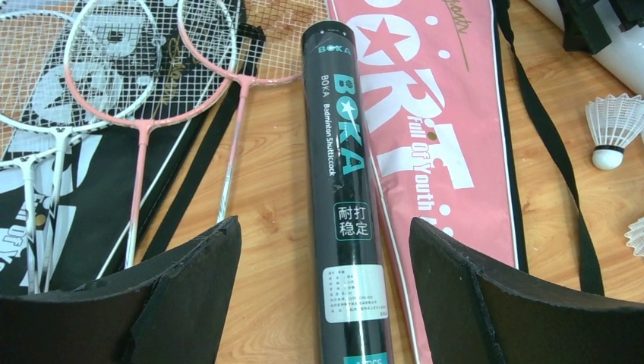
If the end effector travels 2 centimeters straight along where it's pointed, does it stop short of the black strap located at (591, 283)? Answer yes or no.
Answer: Yes.
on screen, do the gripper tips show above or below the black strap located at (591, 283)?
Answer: Above.
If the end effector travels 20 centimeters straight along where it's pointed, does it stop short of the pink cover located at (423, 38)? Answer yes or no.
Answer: Yes.
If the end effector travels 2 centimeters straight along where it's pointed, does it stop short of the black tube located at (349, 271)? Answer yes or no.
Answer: Yes.
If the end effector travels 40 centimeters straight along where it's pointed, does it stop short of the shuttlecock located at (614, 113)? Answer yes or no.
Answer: No.
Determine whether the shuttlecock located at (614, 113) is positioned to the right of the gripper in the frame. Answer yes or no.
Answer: Yes.
